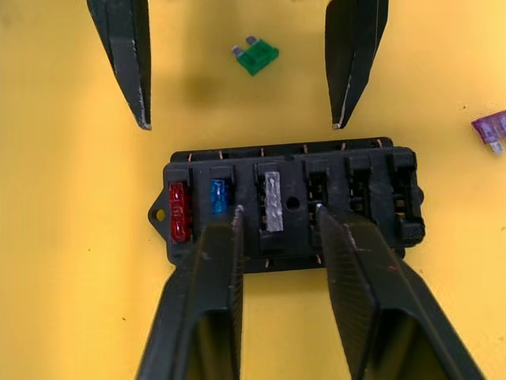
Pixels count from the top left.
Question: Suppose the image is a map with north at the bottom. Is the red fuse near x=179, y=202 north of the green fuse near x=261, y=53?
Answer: Yes.

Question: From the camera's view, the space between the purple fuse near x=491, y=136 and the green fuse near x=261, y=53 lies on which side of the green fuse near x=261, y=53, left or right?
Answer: Right.

